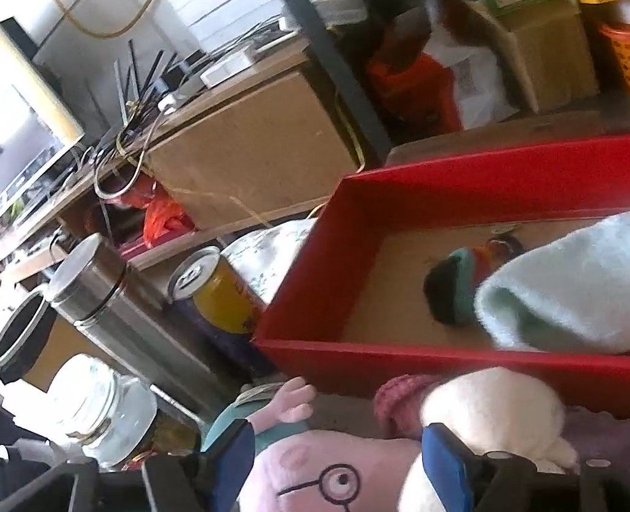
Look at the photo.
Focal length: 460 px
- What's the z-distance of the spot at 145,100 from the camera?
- 964 millimeters.
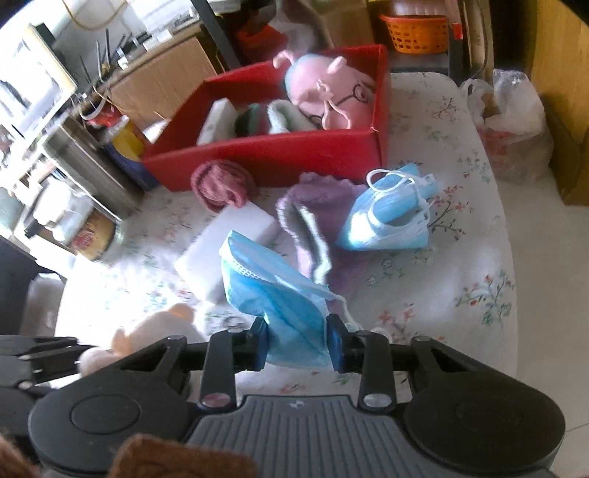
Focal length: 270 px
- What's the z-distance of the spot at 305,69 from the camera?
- 208 millimeters.
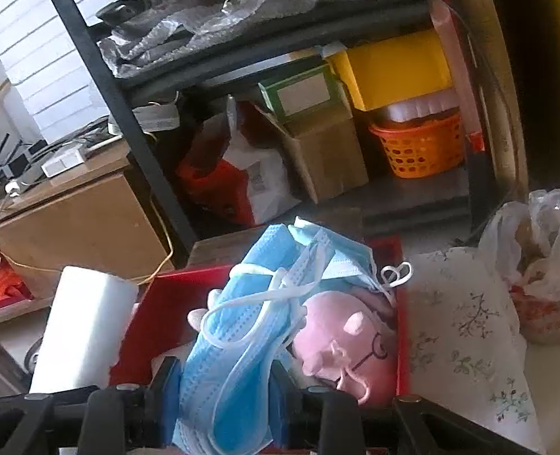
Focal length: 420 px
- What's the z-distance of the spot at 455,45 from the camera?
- 533 millimeters.
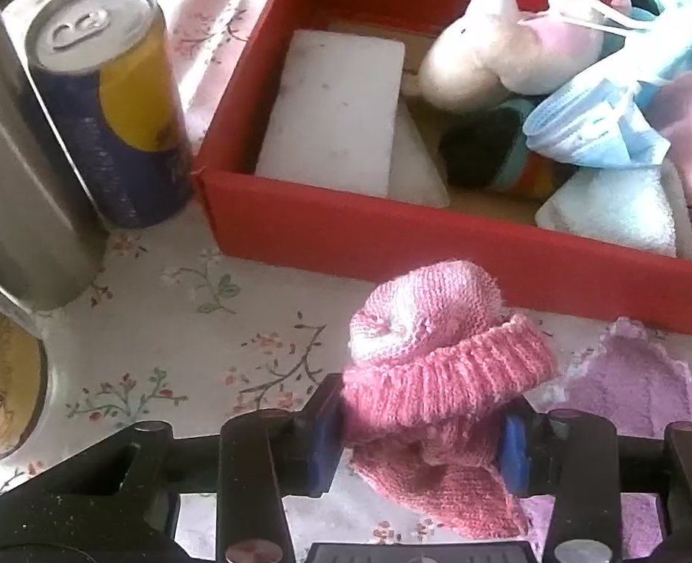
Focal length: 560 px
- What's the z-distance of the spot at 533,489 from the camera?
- 95 millimeters.
